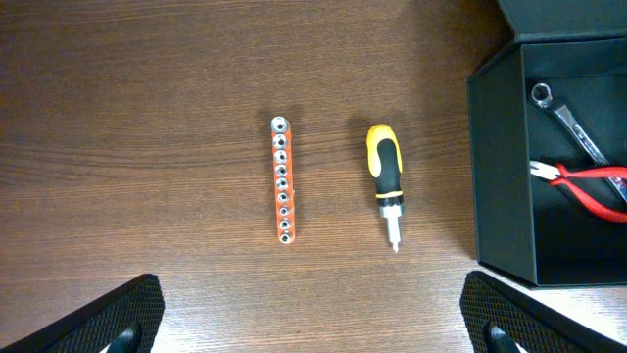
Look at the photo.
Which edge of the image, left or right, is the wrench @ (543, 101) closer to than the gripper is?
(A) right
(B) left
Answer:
(A)
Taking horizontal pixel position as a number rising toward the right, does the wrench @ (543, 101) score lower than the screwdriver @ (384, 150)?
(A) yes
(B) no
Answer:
(B)
